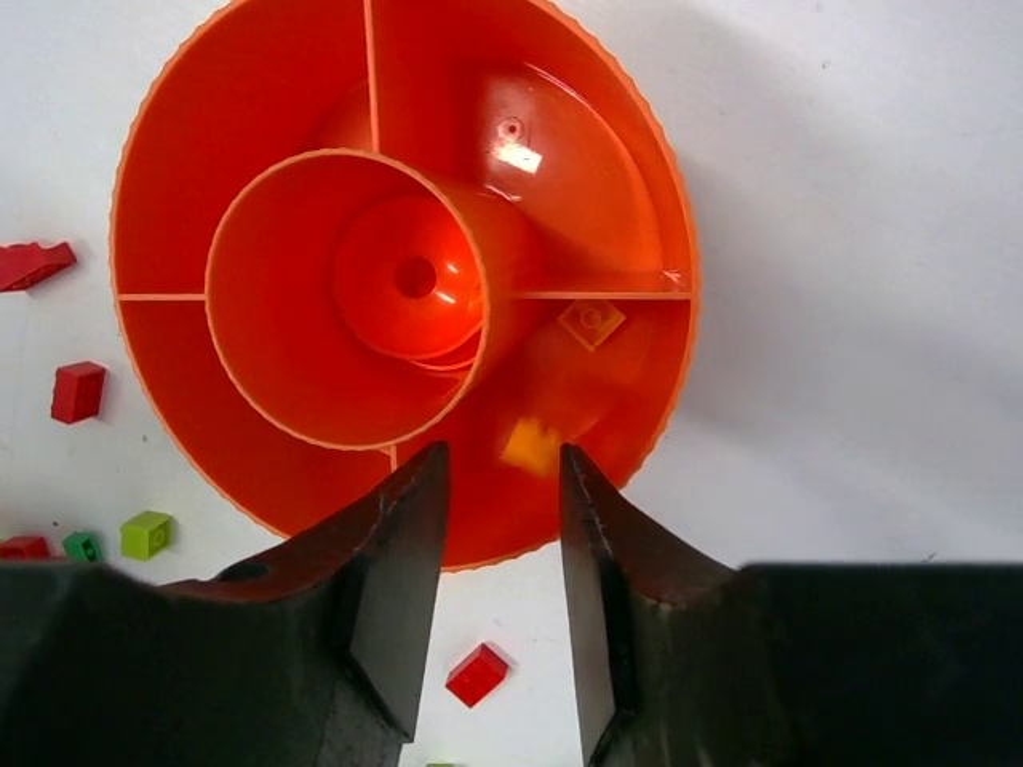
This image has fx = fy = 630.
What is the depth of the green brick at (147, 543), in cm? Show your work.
True size ≈ 2.2 cm
Edges: (147, 512), (147, 560)
Size in pixels = 560 - 512 = 48 px
Depth = focal length × true size / size in pixels = 630 × 2.2 / 48 = 28.9 cm
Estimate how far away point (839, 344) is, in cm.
22.9
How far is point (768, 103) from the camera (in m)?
0.21
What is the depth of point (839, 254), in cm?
22.2
